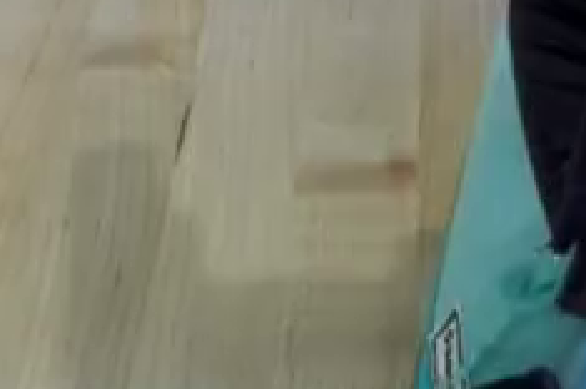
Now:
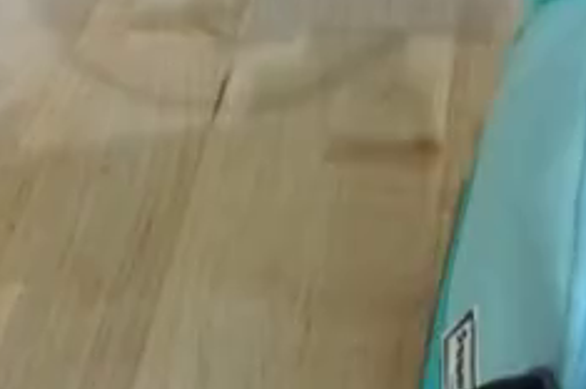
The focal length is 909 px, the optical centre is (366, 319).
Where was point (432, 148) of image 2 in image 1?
[407, 169]
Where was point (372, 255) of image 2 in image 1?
[353, 291]
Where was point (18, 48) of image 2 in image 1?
out of view
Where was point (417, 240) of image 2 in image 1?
[399, 271]
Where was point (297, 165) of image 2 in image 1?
[268, 201]
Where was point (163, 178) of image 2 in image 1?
[128, 226]
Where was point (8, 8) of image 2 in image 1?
out of view
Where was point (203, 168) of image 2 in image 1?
[169, 212]
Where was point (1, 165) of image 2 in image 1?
out of view
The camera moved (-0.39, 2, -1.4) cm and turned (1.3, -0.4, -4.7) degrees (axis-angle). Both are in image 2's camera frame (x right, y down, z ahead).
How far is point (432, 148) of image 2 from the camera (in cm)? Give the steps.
Match in image 1: (407, 169)
Lens distortion: small
Without the rotation = (407, 169) rotated by (-1.3, 0.4, 4.7) degrees = (424, 194)
Parallax in y = 194 - 148 = 46 px
Pixels from centre = 194 - 319 = -125 px
Depth = (focal length · move down - pixels from centre · move ahead) / parallax = (909 · 2 - (-125) · (-1.4)) / 46 = (1818 - 175) / 46 = 1643 / 46 = 35.7 cm
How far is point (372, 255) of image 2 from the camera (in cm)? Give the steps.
Match in image 1: (353, 291)
Lens distortion: small
Without the rotation = (353, 291) rotated by (-1.3, 0.4, 4.7) degrees = (361, 311)
Parallax in y = 311 - 255 = 56 px
Pixels from centre = 311 - 319 = -8 px
Depth = (focal length · move down - pixels from centre · move ahead) / parallax = (909 · 2 - (-8) · (-1.4)) / 56 = (1818 - 11.2) / 56 = 1806.8 / 56 = 32.3 cm
